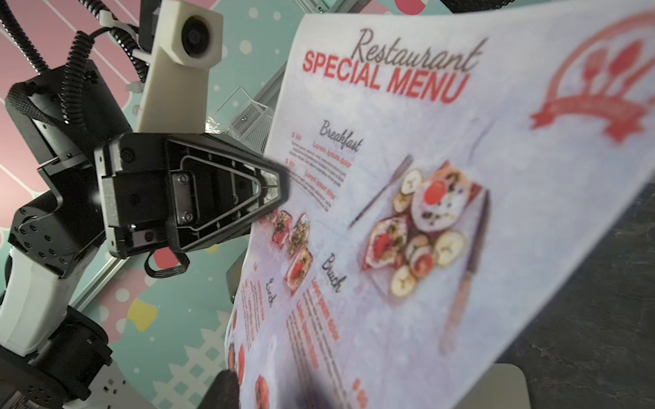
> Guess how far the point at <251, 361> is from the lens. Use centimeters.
14.8 centimeters
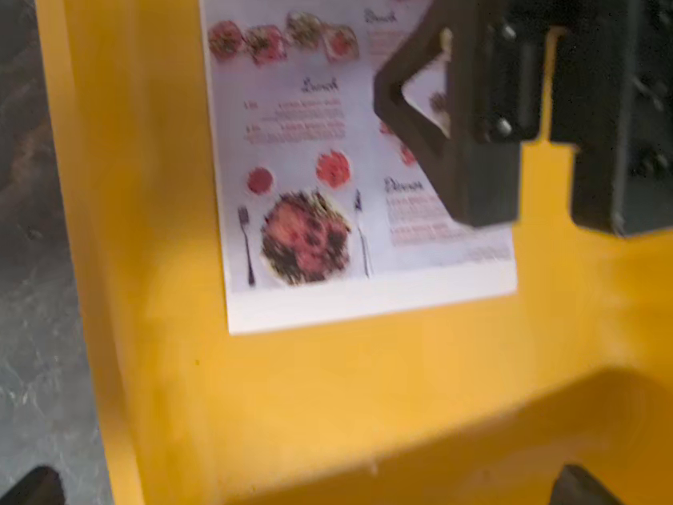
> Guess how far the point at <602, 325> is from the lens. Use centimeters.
28.0 centimeters
